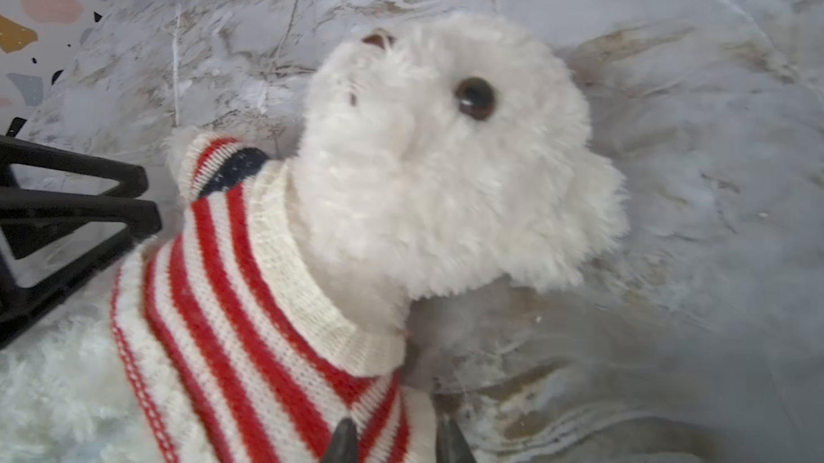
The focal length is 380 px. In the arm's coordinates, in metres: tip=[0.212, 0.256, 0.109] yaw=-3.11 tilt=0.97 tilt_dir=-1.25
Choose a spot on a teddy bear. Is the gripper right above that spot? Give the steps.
Teddy bear: at (204, 365)
Going straight down, the gripper lands at: (473, 427)
Gap right in the image: about -0.078 m
Gap up in the image: about 0.021 m
Image right, in the arm's axes = (cos(yaw), sin(yaw)) = (cos(-3.11), sin(-3.11)) = (-1.000, -0.032)
Image up, in the arm's axes = (-sin(yaw), cos(yaw)) = (0.032, -1.000)
Move = gap right * image right + gap up * image up = -0.078 * (-1.000, -0.032) + 0.021 * (0.032, -1.000) = (0.079, -0.019) m
Goal = tip + move = (0.212, 0.256) + (0.079, -0.019) = (0.291, 0.237) m
Length of the move = sqrt(0.079^2 + (-0.019)^2) = 0.081 m
Lined up (within 0.02 m)? 0.081 >= 0.02, so no
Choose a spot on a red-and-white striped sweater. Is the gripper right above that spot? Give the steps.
Red-and-white striped sweater: at (249, 365)
Going straight down, the gripper lands at: (473, 427)
Gap right in the image: about -0.060 m
Gap up in the image: about 0.021 m
Image right, in the arm's axes = (cos(yaw), sin(yaw)) = (cos(-3.11), sin(-3.11)) = (-1.000, -0.032)
Image up, in the arm's axes = (-sin(yaw), cos(yaw)) = (0.032, -1.000)
Move = gap right * image right + gap up * image up = -0.060 * (-1.000, -0.032) + 0.021 * (0.032, -1.000) = (0.061, -0.019) m
Goal = tip + move = (0.212, 0.256) + (0.061, -0.019) = (0.273, 0.237) m
Length of the move = sqrt(0.061^2 + (-0.019)^2) = 0.064 m
Lined up (within 0.02 m)? 0.064 >= 0.02, so no
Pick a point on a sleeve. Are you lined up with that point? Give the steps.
Sleeve: at (219, 161)
Going straight down, the gripper lands at: (473, 427)
Gap right in the image: about -0.099 m
Gap up in the image: about 0.113 m
Image right, in the arm's axes = (cos(yaw), sin(yaw)) = (cos(-3.11), sin(-3.11)) = (-1.000, -0.032)
Image up, in the arm's axes = (-sin(yaw), cos(yaw)) = (0.032, -1.000)
Move = gap right * image right + gap up * image up = -0.099 * (-1.000, -0.032) + 0.113 * (0.032, -1.000) = (0.103, -0.110) m
Goal = tip + move = (0.212, 0.256) + (0.103, -0.110) = (0.315, 0.146) m
Length of the move = sqrt(0.103^2 + (-0.110)^2) = 0.151 m
Lined up (within 0.02 m)? 0.151 >= 0.02, so no
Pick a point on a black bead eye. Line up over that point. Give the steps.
Black bead eye: at (474, 94)
Going straight down, the gripper lands at: (473, 427)
Gap right in the image: about 0.030 m
Gap up in the image: about 0.097 m
Image right, in the arm's axes = (cos(yaw), sin(yaw)) = (cos(-3.11), sin(-3.11)) = (-1.000, -0.032)
Image up, in the arm's axes = (-sin(yaw), cos(yaw)) = (0.032, -1.000)
Move = gap right * image right + gap up * image up = 0.030 * (-1.000, -0.032) + 0.097 * (0.032, -1.000) = (-0.027, -0.098) m
Goal = tip + move = (0.212, 0.256) + (-0.027, -0.098) = (0.185, 0.158) m
Length of the move = sqrt((-0.027)^2 + (-0.098)^2) = 0.102 m
Lined up already (within 0.02 m)? 0.102 >= 0.02, so no
